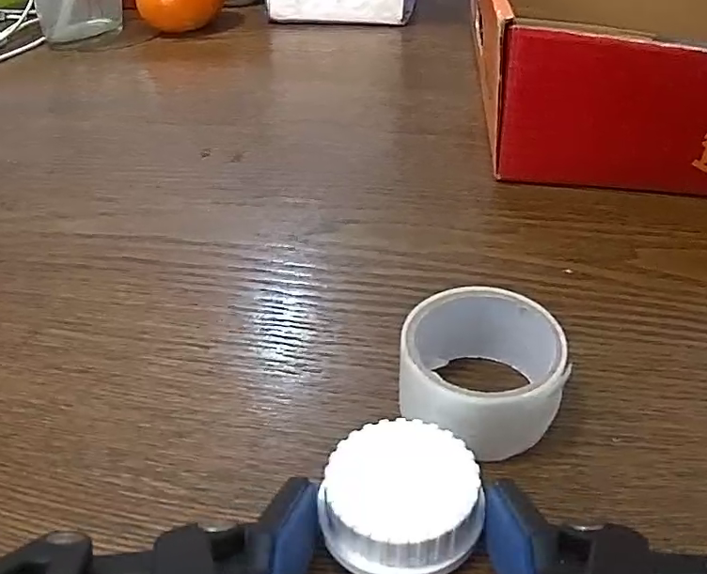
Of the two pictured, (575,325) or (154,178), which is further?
(154,178)

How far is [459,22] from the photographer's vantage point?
18.65 inches

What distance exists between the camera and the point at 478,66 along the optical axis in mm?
390

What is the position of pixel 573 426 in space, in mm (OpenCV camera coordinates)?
(63, 40, 192)

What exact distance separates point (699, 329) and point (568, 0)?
0.31 metres

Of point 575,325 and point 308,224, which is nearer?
point 575,325

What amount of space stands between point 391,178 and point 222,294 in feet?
0.32

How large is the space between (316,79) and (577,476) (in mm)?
284

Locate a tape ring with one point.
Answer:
(484, 381)

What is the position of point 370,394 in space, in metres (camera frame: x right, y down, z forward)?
(0.005, 0.031, 0.205)

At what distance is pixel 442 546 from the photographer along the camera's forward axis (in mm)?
146

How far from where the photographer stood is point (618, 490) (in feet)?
0.57

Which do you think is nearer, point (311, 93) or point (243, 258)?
point (243, 258)

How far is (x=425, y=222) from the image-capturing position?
27.3 cm

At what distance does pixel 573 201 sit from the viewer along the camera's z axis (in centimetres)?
28.4

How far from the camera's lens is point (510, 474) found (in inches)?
7.07

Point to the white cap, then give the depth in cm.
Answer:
[401,512], 14.7 cm

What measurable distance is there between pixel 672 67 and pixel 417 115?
138mm

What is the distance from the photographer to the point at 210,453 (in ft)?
0.62
